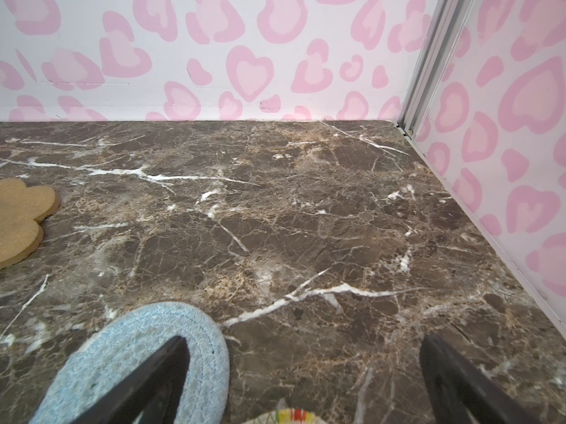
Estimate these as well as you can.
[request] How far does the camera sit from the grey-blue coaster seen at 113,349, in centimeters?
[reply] ~16.7 cm
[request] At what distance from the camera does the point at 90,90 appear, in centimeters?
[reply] ~39.1 cm
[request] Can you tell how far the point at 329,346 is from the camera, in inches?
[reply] ~6.7 in
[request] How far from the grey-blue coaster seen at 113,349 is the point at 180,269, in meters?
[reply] ~0.064 m
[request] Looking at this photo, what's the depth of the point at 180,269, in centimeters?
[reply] ~21.3 cm
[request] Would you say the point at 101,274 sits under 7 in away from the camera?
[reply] no
